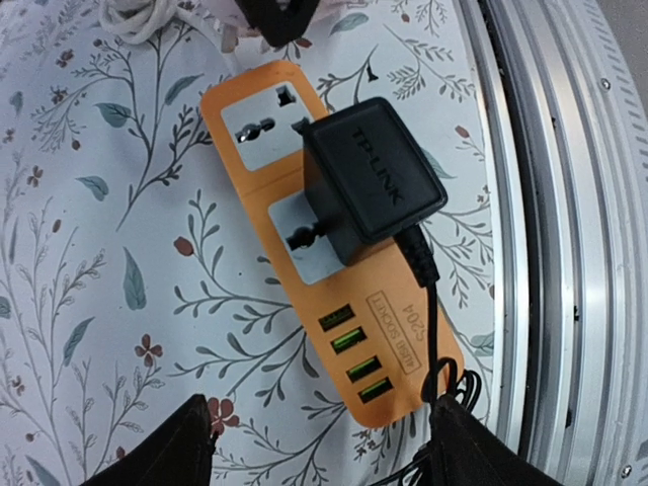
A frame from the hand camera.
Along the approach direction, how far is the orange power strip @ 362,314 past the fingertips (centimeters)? 4cm
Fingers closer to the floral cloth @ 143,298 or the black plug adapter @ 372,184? the black plug adapter
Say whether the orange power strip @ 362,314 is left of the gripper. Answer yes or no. no
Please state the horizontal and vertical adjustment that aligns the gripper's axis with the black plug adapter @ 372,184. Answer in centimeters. right by 1cm and up by 6cm
